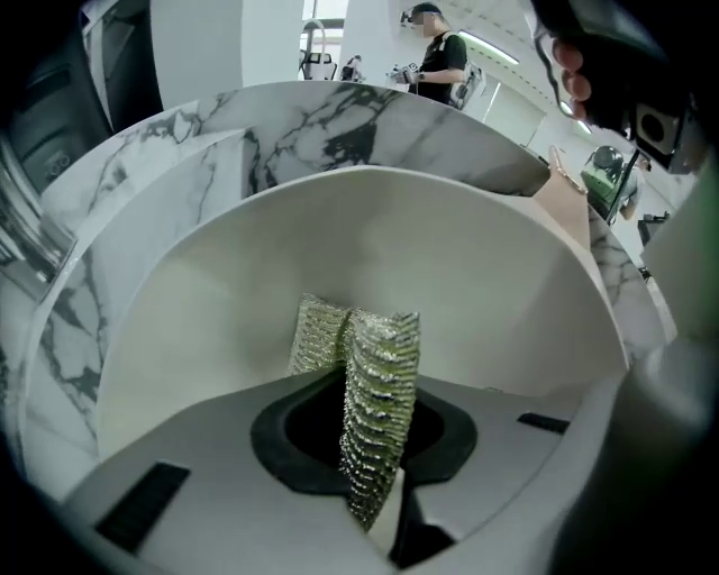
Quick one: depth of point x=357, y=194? Approx. 8.4 cm.
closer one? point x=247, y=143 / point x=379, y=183 Point x=379, y=183.
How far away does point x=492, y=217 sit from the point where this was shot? Approx. 7.2 cm.
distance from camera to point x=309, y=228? Approx. 9.3 cm.
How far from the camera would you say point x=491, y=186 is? Approx. 13.6 cm.
